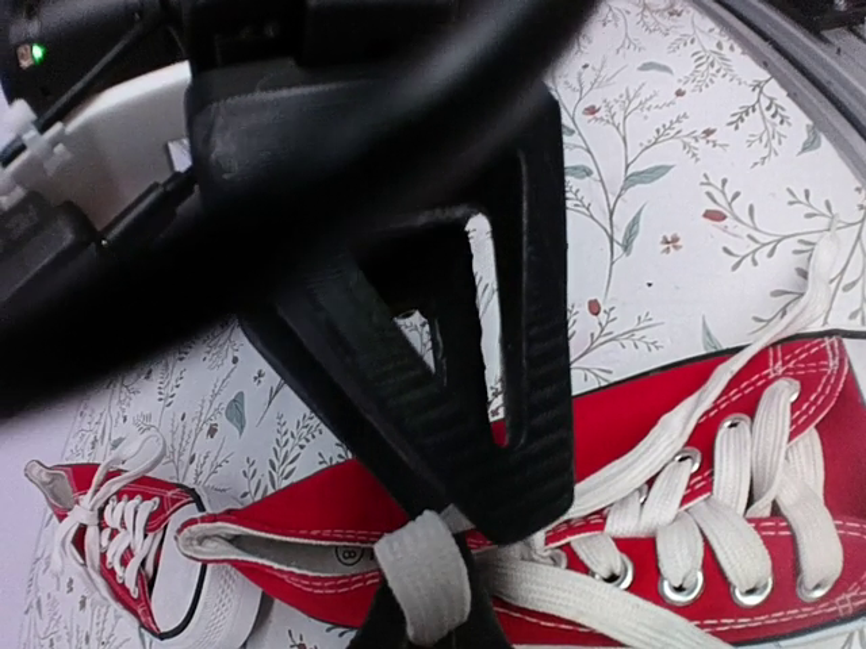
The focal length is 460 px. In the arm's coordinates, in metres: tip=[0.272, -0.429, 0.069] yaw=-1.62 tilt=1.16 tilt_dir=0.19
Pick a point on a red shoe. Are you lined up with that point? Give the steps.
Red shoe: pixel (122, 517)
Spot straight below the gripper: (524, 572)
Error right in the image ≈ -0.199 m
Error up in the image ≈ 0.019 m
Image right, in the arm's axes = (cos(yaw), sin(yaw)) = (cos(-1.62), sin(-1.62)) = (-0.049, -0.999)
Image up, in the arm's axes = (-sin(yaw), cos(yaw)) = (0.999, -0.049)
Move = error right × image right + error up × image up = -0.199 × (-0.049, -0.999) + 0.019 × (0.999, -0.049) = (0.029, 0.198) m
Target = tip + move = (0.272, -0.429) + (0.029, 0.198) = (0.301, -0.231) m
Length of the move = √(0.029² + 0.198²) = 0.200 m
Lined up (within 0.02 m)? 0.200 ≥ 0.02, so no
